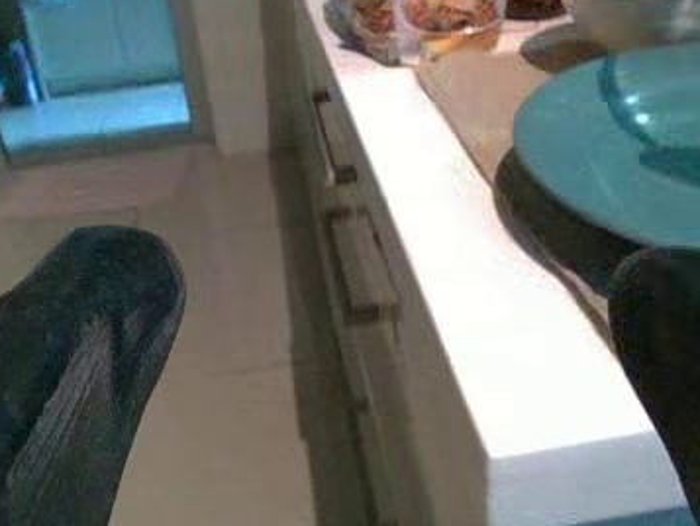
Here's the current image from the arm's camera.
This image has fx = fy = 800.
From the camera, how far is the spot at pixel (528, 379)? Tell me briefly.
24.8 cm from the camera.

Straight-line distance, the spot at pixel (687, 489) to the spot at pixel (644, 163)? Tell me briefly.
Around 26.9 cm.

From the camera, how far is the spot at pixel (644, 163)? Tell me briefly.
Roughly 33.8 cm from the viewpoint.

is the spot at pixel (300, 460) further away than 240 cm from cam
Nope

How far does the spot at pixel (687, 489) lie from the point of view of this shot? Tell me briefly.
Around 9.3 cm.

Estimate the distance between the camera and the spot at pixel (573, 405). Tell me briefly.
It's roughly 23.8 cm from the lens.

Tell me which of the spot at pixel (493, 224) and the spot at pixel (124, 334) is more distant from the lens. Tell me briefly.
The farther one is the spot at pixel (493, 224).

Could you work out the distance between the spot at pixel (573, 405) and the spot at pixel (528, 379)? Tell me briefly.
1.6 cm or so.

